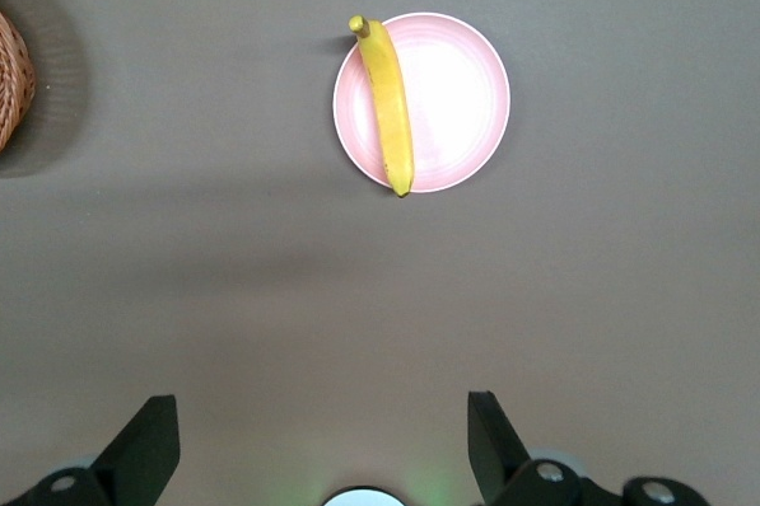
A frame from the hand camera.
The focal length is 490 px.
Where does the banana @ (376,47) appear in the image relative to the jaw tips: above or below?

In the image, the banana @ (376,47) is above the jaw tips.

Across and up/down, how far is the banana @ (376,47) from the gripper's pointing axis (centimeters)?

Move 3.5 centimeters to the right and 19.5 centimeters up.

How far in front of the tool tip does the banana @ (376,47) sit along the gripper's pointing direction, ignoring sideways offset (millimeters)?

352 millimeters in the pointing direction.

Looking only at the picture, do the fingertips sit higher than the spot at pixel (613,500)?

Yes.

